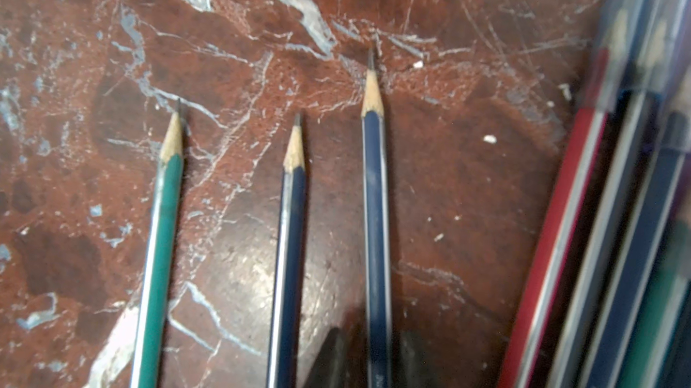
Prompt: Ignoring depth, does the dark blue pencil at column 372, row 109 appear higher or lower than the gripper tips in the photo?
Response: higher

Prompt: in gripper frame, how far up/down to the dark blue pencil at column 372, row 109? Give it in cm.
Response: up by 5.5 cm

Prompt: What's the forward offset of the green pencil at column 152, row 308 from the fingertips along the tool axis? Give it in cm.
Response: approx. 0.8 cm

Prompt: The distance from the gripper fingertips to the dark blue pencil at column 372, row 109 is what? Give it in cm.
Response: approx. 6.4 cm

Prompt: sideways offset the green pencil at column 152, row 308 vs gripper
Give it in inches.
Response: left by 2.7 in

